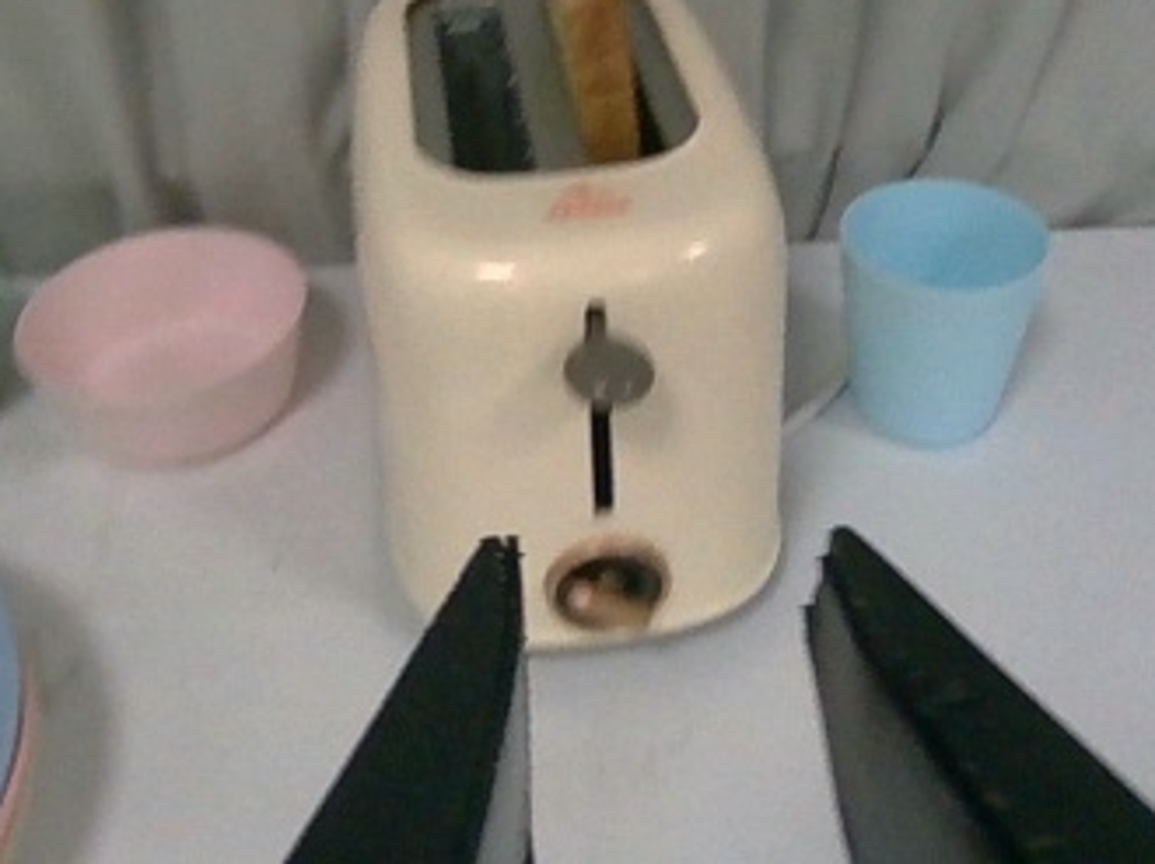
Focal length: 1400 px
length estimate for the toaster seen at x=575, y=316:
22.1 centimeters
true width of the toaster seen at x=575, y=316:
12.3 centimeters
